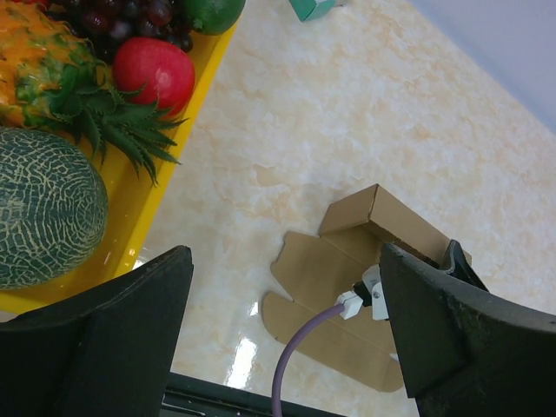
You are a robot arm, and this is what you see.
Suppose the picture is mirrored top-to-bottom. Is the melon seen at (43, 208) then to the left or right of the red apple seen at (155, 74)?
Left
With y measured upward from the image's bottom edge, is the y of the melon seen at (43, 208) less than the y of the red apple seen at (155, 74)?
Yes
Which edge of the red apple seen at (155, 74), left or right as the camera sees it, should a person grab to hold it at the end farthest from the gripper?
Left
If objects were handed over in order from the top of the image to the bottom, which of the red apple seen at (155, 74) or the melon seen at (43, 208) would be handed over first?
The red apple
